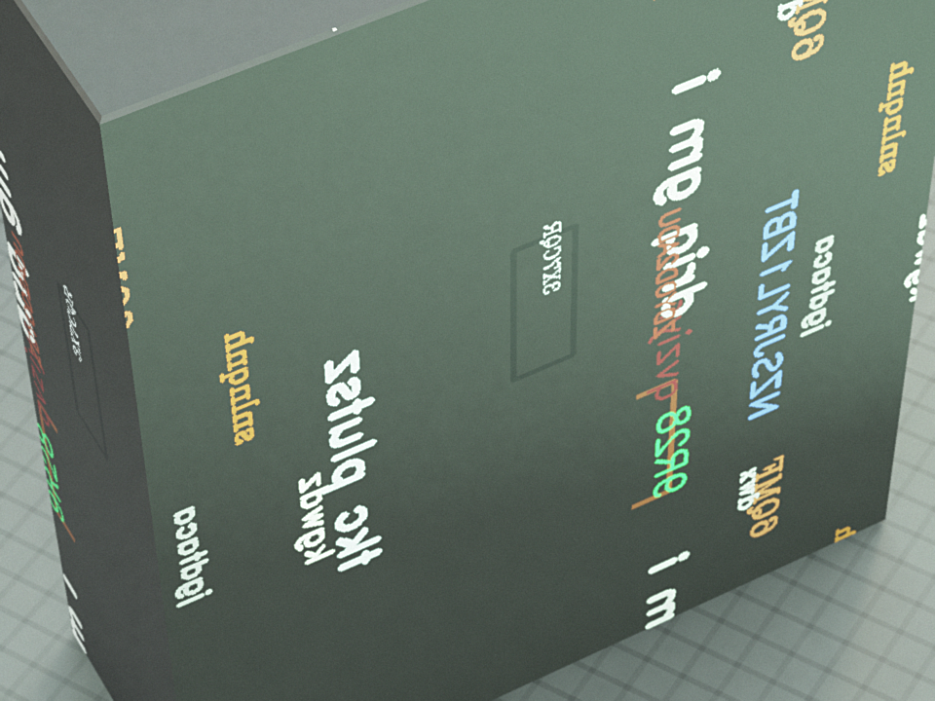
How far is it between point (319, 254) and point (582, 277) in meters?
0.062

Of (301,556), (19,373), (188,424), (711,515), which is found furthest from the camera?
(19,373)

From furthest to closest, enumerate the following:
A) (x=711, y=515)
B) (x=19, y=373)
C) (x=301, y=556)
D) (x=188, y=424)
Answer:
(x=19, y=373), (x=711, y=515), (x=301, y=556), (x=188, y=424)

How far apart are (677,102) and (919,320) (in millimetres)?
189

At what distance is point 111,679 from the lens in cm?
66.3

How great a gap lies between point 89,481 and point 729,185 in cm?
13.3

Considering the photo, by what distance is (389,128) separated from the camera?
0.534 m

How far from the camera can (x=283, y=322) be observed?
0.554 m

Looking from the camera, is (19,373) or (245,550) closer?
(245,550)

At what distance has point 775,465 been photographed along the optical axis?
0.664m

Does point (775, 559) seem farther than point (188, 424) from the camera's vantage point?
Yes

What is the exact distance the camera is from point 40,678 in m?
0.676

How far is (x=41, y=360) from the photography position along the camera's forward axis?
1.990 feet

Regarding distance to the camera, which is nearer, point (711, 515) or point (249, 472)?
point (249, 472)

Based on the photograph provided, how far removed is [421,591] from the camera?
63.0cm

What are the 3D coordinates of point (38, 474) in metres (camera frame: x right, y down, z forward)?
(-0.095, 0.027, 0.713)

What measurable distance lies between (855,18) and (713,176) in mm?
39

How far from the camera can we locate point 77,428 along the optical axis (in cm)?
60.0

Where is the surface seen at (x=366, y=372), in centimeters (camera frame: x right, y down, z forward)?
(-1.8, 0.4, 57.5)

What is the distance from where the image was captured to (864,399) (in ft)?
2.178

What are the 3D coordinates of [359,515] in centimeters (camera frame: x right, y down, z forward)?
(-2.0, 3.1, 60.3)

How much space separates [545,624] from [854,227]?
10.7cm

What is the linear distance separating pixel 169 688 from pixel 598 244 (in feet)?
0.393
